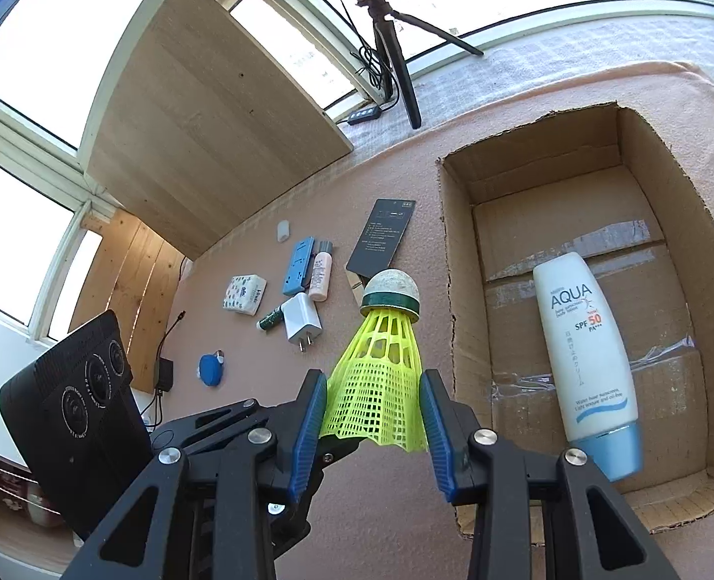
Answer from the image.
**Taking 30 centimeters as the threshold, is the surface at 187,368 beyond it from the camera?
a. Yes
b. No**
a. Yes

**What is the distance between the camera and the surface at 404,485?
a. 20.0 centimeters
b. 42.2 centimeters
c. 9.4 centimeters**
a. 20.0 centimeters

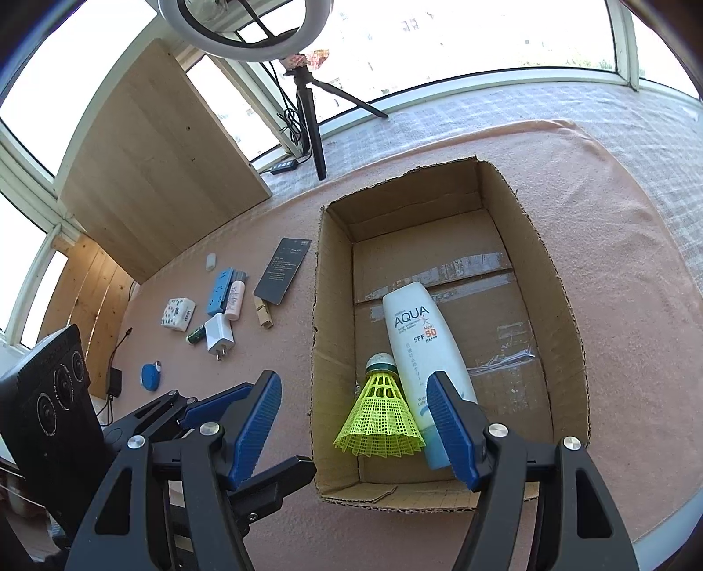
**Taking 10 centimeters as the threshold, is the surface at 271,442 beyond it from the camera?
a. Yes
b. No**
a. Yes

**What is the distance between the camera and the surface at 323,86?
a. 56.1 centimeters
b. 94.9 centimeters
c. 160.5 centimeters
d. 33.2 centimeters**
d. 33.2 centimeters

